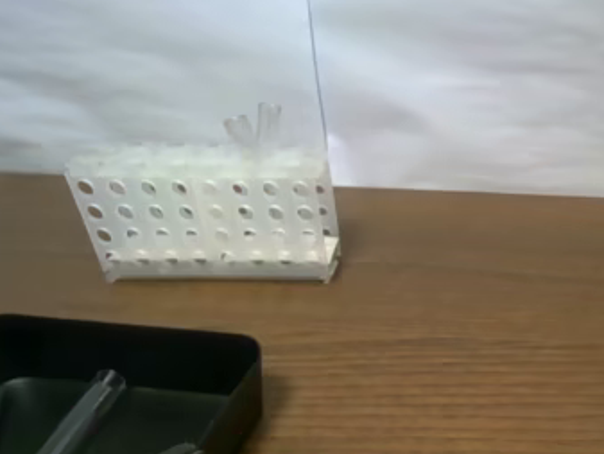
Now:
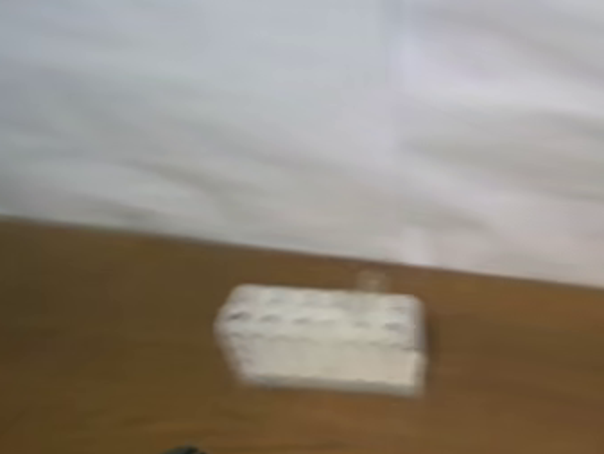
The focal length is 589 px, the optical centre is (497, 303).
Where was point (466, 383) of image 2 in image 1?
[396, 268]
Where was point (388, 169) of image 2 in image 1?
[300, 52]
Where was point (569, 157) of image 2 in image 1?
[504, 13]
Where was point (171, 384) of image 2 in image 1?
[3, 283]
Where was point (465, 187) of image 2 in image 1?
[389, 69]
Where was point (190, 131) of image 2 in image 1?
[65, 16]
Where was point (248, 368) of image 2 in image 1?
[108, 250]
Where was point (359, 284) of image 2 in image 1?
hidden
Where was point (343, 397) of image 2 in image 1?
[235, 285]
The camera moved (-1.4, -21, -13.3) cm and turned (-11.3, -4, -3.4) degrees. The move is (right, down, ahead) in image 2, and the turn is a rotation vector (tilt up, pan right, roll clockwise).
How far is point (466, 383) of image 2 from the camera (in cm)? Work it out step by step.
In image 1: (396, 268)
Lens distortion: small
Without the rotation = (396, 268) rotated by (11.3, 4, 3.4) degrees = (441, 144)
Shift in y = 144 - 383 = -239 px
Pixels from centre = 144 - 303 = -159 px
Depth = (focal length * move down - pixels from centre * move ahead) / shift = (589 * (-21) - (-159) * (-13.3)) / (-239) = (-12369 - 2114.7) / (-239) = -14483.7 / (-239) = 60.6 cm
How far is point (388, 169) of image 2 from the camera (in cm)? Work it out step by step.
In image 1: (300, 52)
Lens distortion: small
Without the rotation = (300, 52) rotated by (11.3, 4, 3.4) degrees = (345, -104)
Shift in y = -104 - 169 = -273 px
Pixels from centre = -104 - 303 = -407 px
Depth = (focal length * move down - pixels from centre * move ahead) / shift = (589 * (-21) - (-407) * (-13.3)) / (-273) = (-12369 - 5413.1) / (-273) = -17782.1 / (-273) = 65.1 cm
